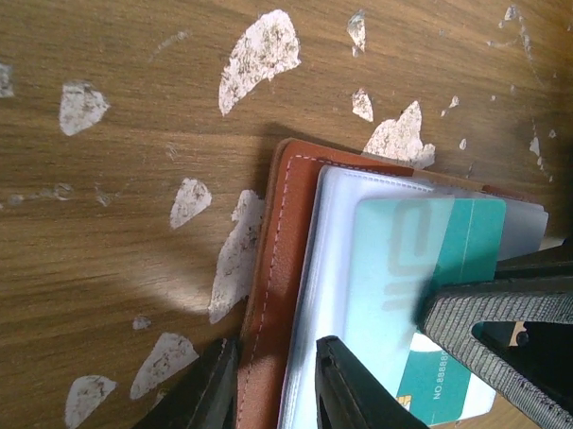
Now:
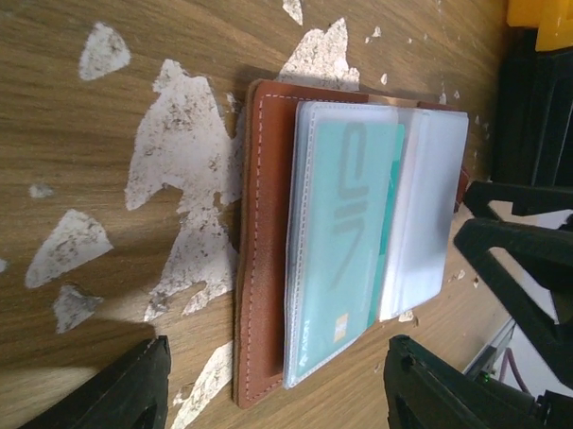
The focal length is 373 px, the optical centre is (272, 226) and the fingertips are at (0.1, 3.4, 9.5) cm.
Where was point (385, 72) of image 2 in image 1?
[464, 137]
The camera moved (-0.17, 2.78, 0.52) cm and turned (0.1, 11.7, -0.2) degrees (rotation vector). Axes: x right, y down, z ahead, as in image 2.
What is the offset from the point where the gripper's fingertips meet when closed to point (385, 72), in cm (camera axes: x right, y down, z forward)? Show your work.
In image 1: (464, 137)
Lens distortion: small
Corrected for the turn = (464, 137) rotated by (-0.1, -11.7, 0.2) degrees = (376, 145)
Parallax in y = 145 - 72 = 73 px
Pixels from centre = 145 - 226 = -81 px
Depth = (focal length * move down - pixels from centre * move ahead) / parallax = (373 * 2.78 - (-81) * 0.52) / 73 = (1036.94 - (-42.12)) / 73 = 1079.06 / 73 = 14.8 cm
Right of the camera = (x - centre x) * depth / focal length = (385 - 272) * 14.8 / 373 = 4.5 cm
Down from the camera = (y - centre y) * depth / focal length = (72 - 226) * 14.8 / 373 = -6.1 cm
From the fingertips = (right, down, depth) - fingertips = (4.5, -6.1, 14.8) - (0.1, 3.4, 9.5) = (4.4, -9.5, 5.3) cm
Between the fingers? no
